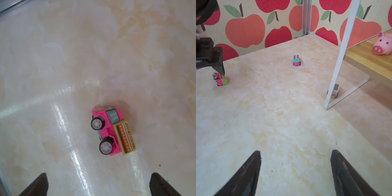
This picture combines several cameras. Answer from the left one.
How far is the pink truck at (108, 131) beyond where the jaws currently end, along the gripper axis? 1.4 inches.
